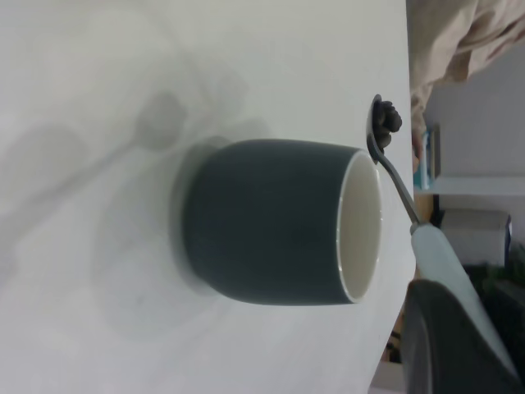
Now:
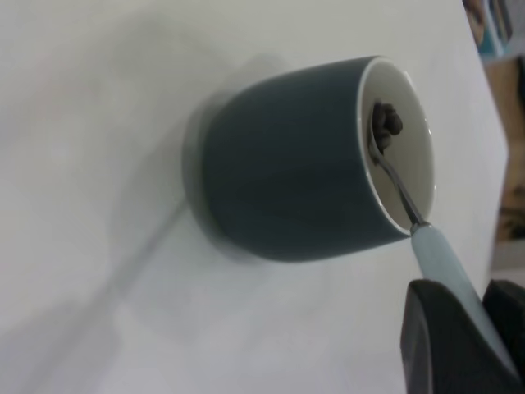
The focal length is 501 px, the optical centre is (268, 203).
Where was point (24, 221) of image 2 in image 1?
[53, 181]
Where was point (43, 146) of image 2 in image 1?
[89, 125]
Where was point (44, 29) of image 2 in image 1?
[122, 31]
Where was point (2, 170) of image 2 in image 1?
[53, 131]
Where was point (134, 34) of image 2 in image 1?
[183, 63]
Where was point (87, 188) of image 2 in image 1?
[108, 173]
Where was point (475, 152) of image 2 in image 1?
[391, 266]
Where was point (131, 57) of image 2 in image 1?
[175, 81]
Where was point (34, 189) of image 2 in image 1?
[70, 157]
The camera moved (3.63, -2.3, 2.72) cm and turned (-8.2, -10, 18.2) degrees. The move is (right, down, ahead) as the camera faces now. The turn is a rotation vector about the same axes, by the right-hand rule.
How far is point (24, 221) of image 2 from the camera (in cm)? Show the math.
In image 1: (53, 181)
Lens distortion: small
Without the rotation = (53, 181) rotated by (8.2, 10, -18.2) degrees = (141, 165)
Shift in x = 141 - 24 = 117 px
Pixels from centre = 141 - 268 = -127 px
Depth = (focal length * move right - pixels from centre * move ahead) / shift = (501 * 3.63 - (-127) * 2.72) / 117 = (1818.63 - (-345.44)) / 117 = 2164.07 / 117 = 18.5 cm
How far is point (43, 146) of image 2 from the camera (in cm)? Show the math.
In image 1: (89, 125)
Lens distortion: small
Without the rotation = (89, 125) rotated by (8.2, 10, -18.2) degrees = (153, 102)
Shift in x = 153 - 43 = 110 px
Pixels from centre = 153 - 268 = -115 px
Depth = (focal length * move right - pixels from centre * move ahead) / shift = (501 * 3.63 - (-115) * 2.72) / 110 = (1818.63 - (-312.8)) / 110 = 2131.43 / 110 = 19.4 cm
